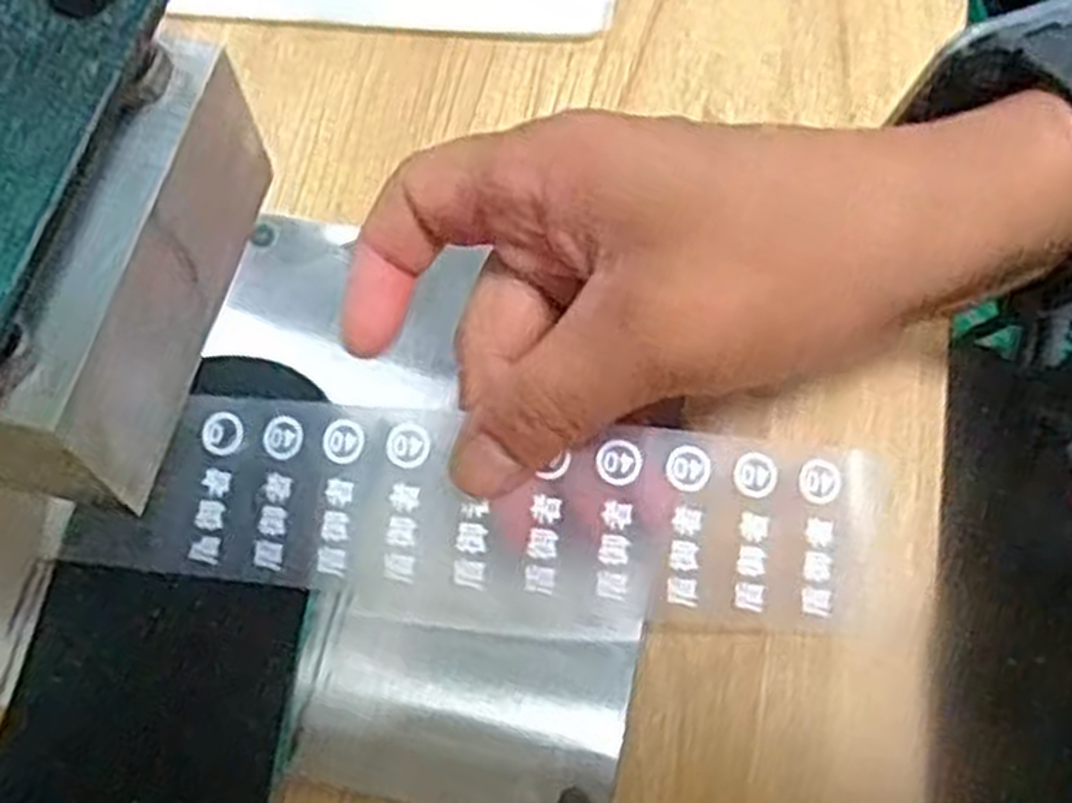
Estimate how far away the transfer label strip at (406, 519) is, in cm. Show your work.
Endpoints: (77, 508), (863, 576)
Physical size: about 18.4 cm
Size in the image = sqrt((863 - 77)^2 + (576 - 508)^2) = 789 px
Focal length: about 1120 px
Distance = focal length * physical size / size in the image = 1120 * 18.4 / 789 = 26.1 cm
